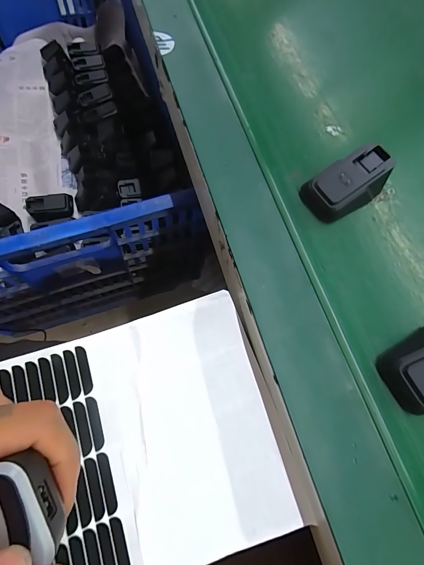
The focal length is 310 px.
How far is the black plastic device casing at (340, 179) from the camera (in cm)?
26.2
